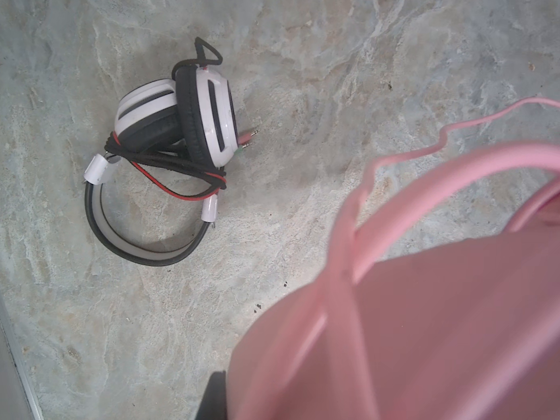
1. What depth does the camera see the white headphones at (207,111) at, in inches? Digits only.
10.1
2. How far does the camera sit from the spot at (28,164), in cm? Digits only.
31.1
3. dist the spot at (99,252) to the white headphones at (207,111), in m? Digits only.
0.241
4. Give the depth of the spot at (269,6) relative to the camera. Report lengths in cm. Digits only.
36.6
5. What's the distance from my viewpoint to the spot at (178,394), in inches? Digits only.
13.9
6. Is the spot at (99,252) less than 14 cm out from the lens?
no
